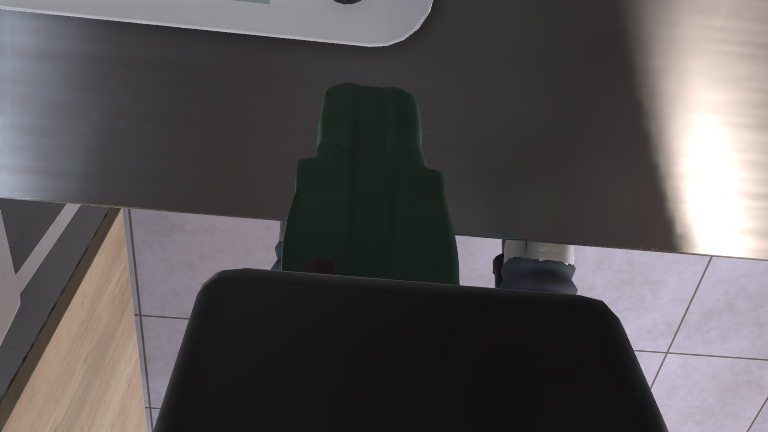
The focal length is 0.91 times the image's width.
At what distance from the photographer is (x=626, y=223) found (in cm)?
31.0

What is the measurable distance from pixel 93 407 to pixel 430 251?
3.834 feet

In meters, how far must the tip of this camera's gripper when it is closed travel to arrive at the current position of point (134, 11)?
0.116

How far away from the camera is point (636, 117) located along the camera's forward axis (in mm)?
282

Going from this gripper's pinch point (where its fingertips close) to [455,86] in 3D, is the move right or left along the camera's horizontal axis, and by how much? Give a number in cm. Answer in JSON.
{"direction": "right", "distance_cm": 3.2}

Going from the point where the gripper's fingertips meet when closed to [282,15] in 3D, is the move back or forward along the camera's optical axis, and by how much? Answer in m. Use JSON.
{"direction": "forward", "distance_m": 0.071}

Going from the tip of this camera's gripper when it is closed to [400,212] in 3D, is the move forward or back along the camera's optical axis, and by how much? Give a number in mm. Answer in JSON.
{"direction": "back", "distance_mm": 50}

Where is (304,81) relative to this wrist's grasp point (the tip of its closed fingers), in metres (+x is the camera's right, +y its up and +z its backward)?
(-0.027, 0.029, -0.104)

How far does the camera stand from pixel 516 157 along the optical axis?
29.1 cm

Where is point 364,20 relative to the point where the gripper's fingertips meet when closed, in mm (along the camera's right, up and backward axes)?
(-3, 43, -72)

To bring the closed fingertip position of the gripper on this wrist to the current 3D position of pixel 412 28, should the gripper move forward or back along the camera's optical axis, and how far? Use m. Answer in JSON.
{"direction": "forward", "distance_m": 0.074}

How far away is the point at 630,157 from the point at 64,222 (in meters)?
0.883

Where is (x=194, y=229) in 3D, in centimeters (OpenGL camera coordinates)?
(-38.2, -2.7, -141.1)

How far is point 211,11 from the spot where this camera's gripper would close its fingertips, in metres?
0.100

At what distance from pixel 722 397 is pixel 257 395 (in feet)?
6.302

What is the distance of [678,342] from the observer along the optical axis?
160.9 centimetres

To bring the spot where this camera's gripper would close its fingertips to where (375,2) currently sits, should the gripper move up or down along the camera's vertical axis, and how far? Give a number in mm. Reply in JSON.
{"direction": "up", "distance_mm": 49}

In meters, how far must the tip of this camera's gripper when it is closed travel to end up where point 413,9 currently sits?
0.086

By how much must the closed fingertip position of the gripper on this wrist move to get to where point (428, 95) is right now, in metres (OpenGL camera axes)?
(0.021, 0.024, -0.108)

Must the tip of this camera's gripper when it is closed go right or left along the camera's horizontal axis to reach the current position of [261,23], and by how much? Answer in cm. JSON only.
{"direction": "left", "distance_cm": 3.8}
